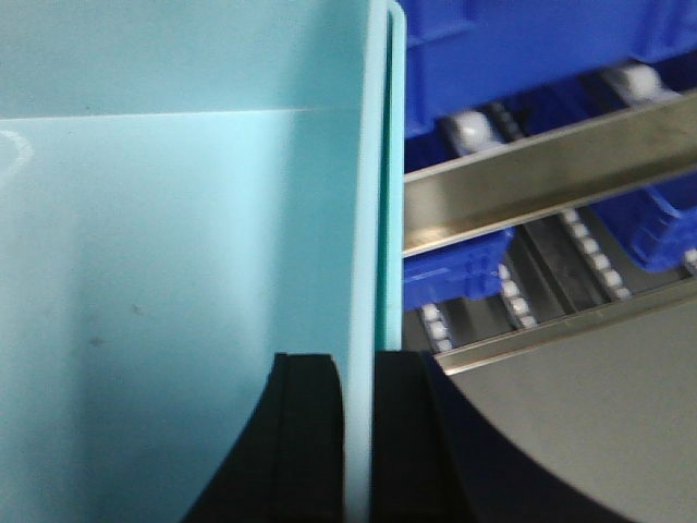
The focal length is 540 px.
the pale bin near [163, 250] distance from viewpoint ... 21.5 centimeters
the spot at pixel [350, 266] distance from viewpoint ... 21.3 centimeters
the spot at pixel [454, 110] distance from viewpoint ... 38.8 centimeters
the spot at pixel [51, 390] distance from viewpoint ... 20.4 centimeters
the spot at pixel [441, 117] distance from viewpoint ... 39.9 centimeters
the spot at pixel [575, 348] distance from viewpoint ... 104.6 centimeters
